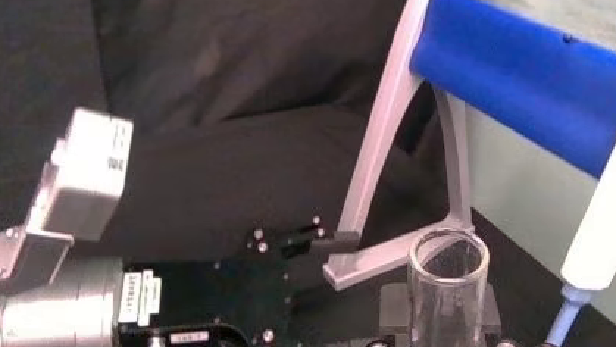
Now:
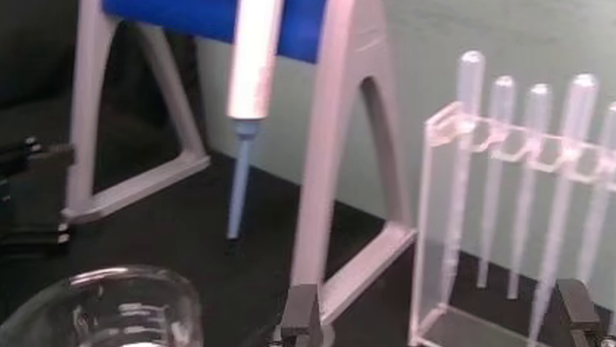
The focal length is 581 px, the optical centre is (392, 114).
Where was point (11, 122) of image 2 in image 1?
[285, 128]
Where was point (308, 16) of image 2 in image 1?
out of view
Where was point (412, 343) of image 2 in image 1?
out of view
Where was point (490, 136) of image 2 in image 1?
out of view
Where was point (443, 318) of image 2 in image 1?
out of view
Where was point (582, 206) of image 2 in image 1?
out of view
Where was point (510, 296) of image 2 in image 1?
out of view
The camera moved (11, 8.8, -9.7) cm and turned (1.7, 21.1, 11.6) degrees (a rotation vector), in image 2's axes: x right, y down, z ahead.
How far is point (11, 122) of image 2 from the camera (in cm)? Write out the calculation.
Match in image 1: (285, 128)
Lens distortion: small
Corrected for the turn = (285, 128) rotated by (-1.7, -21.1, -11.6) degrees = (45, 197)
Disparity in y = 197 - 122 = 75 px
Pixels from centre = 197 - 114 = 83 px
Depth = (focal length * move down - pixels from centre * move ahead) / disparity = (581 * 8.8 - 83 * (-9.7)) / 75 = (5112.8 - (-805.1)) / 75 = 5917.9 / 75 = 78.9 cm
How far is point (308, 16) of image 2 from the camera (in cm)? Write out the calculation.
Match in image 1: out of view, so can't triangulate
Depth ≈ 42.0 cm
